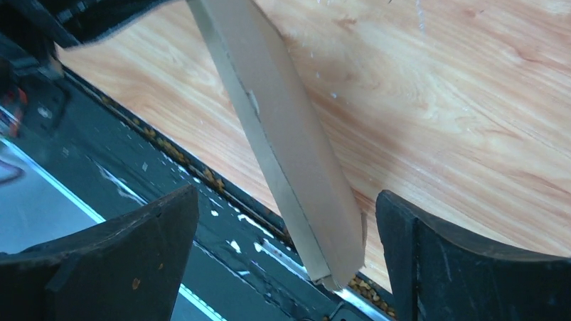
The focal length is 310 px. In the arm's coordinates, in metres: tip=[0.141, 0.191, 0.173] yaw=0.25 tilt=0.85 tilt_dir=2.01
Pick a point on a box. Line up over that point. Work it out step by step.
Box: at (291, 144)
Where the gripper would land: (297, 185)
Gap right in the image: about -0.005 m
Gap up in the image: about 0.023 m
Image right, in the arm's axes = (cos(yaw), sin(yaw)) = (cos(0.25), sin(0.25)) = (0.969, 0.247)
Image up, in the arm's axes = (-sin(yaw), cos(yaw)) = (-0.247, 0.969)
Move = gap right * image right + gap up * image up = -0.005 * (0.969, 0.247) + 0.023 * (-0.247, 0.969) = (-0.011, 0.021) m
New position = tip + move = (0.141, 0.191) + (-0.011, 0.021) = (0.130, 0.212) m
Distance to move = sqrt((-0.011)^2 + 0.021^2) = 0.024 m
Lined up already (within 0.02 m)? 0.024 >= 0.02, so no
